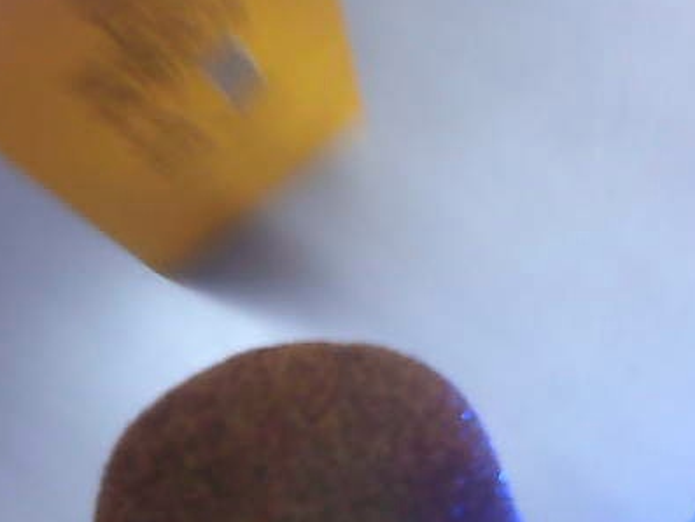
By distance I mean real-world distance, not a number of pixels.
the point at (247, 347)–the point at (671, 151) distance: 165 mm
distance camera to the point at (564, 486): 257 mm
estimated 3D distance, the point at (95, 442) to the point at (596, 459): 175 mm
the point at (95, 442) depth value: 285 mm
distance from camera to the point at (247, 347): 285 mm
